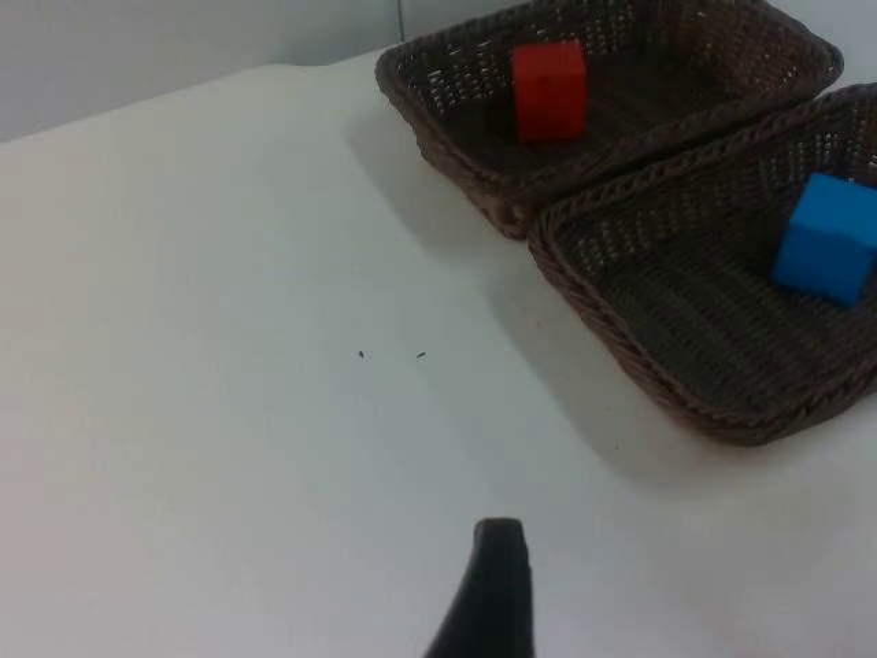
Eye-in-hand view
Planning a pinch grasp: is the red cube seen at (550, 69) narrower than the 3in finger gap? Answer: Yes
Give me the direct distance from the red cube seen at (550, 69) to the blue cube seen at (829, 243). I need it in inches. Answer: My estimate is 8.7in.
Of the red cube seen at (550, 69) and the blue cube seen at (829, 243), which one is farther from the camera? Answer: The red cube is further away.
